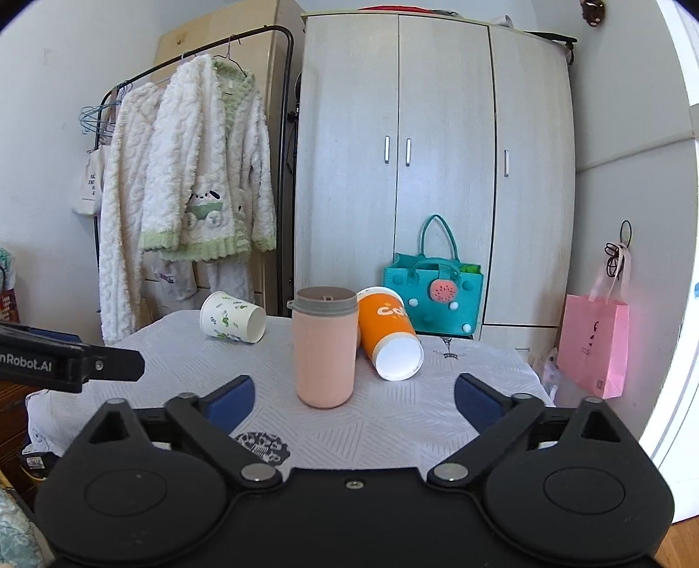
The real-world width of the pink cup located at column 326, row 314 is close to 2.3 inches.
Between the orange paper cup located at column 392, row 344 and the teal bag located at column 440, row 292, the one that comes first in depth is the orange paper cup.
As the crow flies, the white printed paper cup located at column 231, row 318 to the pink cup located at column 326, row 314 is 8.0 inches.
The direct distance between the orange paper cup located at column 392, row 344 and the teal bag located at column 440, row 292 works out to 22.9 inches.
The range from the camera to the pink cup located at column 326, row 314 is 10.9 inches.
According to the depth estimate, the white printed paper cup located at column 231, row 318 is 16.6 inches from the camera.
